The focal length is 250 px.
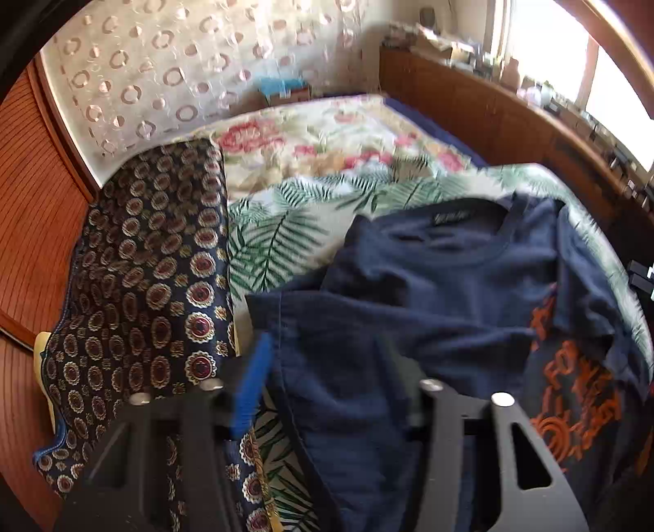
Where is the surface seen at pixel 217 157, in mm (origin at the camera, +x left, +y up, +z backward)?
(87, 99, -183)

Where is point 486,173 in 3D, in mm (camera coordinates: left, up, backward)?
(-234, 143, -278)

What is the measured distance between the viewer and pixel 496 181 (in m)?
0.269

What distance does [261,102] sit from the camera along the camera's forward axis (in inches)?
56.90

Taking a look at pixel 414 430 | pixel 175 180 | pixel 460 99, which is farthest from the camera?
pixel 460 99

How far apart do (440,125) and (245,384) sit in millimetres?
1810

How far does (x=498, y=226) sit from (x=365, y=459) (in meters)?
0.246

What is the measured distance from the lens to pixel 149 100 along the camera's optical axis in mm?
1068

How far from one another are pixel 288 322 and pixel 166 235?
0.100m

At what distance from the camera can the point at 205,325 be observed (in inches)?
4.21

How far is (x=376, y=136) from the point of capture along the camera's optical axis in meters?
0.820

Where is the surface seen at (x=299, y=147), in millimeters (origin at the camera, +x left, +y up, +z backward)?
(76, 436, -781)

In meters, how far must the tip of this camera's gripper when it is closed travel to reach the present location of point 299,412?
0.049

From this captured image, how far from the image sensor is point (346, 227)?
0.233m

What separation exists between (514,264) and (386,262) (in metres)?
0.132

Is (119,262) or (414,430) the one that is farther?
(119,262)

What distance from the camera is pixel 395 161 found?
67.3 cm

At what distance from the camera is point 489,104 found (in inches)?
35.34

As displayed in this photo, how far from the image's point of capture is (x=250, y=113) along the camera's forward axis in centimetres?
97.5

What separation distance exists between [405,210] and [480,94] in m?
1.418

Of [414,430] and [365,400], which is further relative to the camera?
[365,400]

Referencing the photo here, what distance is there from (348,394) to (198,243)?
0.421ft

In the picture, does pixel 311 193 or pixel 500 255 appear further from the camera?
pixel 311 193

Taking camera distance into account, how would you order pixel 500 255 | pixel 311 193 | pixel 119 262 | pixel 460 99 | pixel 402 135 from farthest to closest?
pixel 460 99
pixel 402 135
pixel 311 193
pixel 500 255
pixel 119 262

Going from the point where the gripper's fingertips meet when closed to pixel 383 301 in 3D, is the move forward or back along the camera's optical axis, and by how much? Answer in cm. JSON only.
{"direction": "forward", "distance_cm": 4.4}

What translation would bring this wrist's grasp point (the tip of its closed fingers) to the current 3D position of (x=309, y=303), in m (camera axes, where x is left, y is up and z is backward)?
(0.008, 0.016, -0.039)

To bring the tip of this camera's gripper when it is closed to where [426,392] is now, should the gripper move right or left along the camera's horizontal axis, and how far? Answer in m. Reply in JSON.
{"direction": "right", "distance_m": 0.035}
